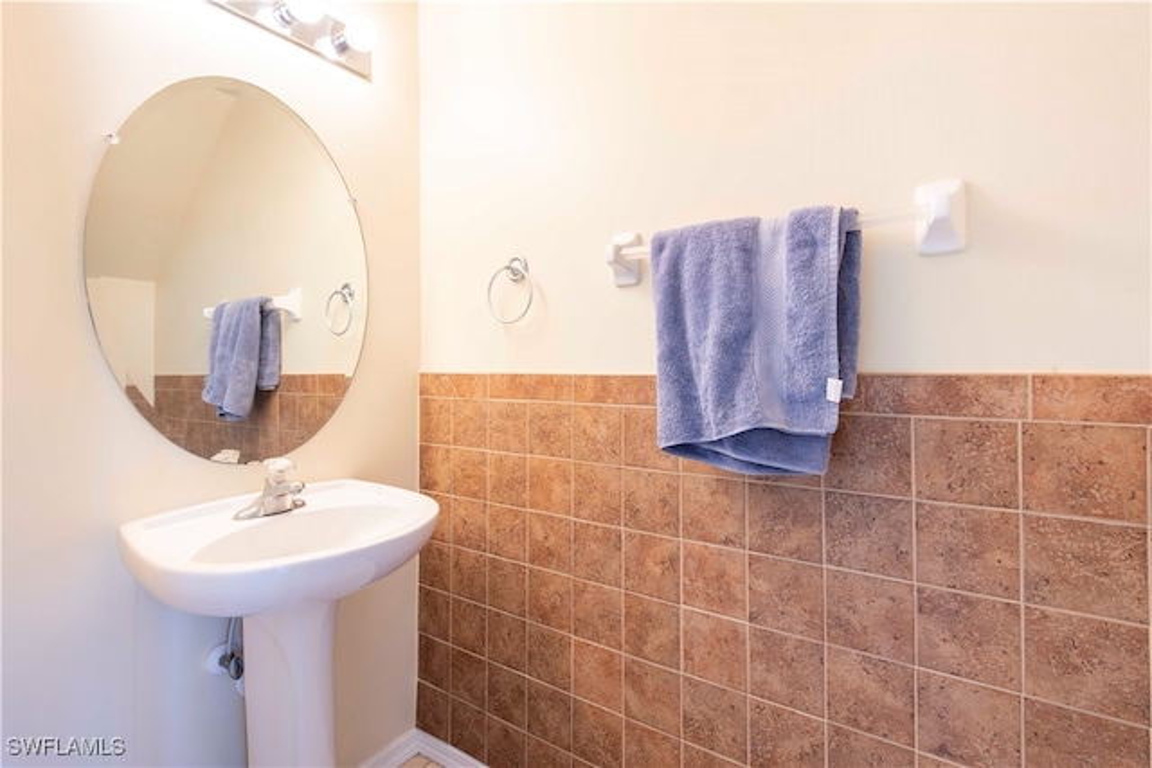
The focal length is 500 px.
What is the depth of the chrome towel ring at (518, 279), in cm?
135.3
